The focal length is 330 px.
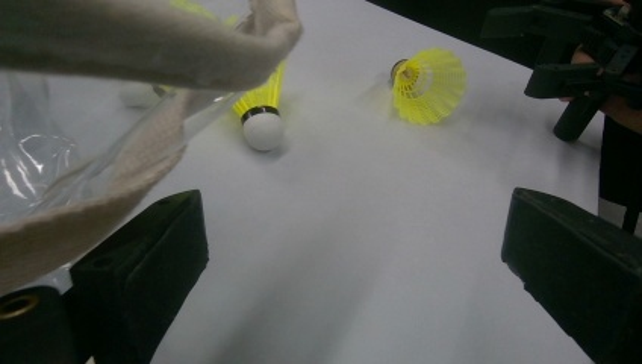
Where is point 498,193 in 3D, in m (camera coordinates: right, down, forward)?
(0.135, 0.009, 0.246)

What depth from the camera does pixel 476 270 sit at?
0.622 feet

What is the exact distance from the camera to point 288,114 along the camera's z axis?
0.261 metres

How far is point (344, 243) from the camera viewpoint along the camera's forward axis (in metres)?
0.184

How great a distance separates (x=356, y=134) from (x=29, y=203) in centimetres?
20.5

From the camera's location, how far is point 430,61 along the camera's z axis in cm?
28.7

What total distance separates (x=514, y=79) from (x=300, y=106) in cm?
31.5

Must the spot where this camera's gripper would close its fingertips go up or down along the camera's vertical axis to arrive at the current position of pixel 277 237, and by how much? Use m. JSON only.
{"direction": "down", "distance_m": 0.024}

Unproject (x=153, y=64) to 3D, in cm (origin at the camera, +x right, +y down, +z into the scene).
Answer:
(-2.0, -1.4, 3.8)

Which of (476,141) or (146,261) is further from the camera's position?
(476,141)

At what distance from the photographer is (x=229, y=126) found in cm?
23.5

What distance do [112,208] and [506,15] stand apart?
1.102 ft

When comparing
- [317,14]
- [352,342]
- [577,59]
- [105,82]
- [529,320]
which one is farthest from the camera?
[317,14]

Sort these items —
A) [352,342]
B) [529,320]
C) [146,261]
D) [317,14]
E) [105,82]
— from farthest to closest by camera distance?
[317,14] > [105,82] > [529,320] > [352,342] > [146,261]

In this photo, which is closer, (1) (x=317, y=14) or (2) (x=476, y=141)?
(2) (x=476, y=141)

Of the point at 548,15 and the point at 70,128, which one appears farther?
the point at 548,15

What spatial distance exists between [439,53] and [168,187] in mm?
234

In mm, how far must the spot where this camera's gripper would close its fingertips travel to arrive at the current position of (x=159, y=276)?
64

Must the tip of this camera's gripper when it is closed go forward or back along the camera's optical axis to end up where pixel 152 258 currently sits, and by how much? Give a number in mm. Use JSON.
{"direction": "back", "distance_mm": 46}

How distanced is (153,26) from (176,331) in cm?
13.3

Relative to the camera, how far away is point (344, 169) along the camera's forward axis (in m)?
0.228

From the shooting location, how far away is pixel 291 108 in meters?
0.268

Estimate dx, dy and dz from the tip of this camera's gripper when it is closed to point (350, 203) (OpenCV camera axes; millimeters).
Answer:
(9, 8, 93)

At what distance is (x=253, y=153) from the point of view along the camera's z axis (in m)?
0.220

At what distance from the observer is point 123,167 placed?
0.073 metres

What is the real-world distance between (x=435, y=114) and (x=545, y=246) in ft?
0.803

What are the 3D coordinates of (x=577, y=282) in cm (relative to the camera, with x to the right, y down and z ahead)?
(4.9, 1.9, 6.1)
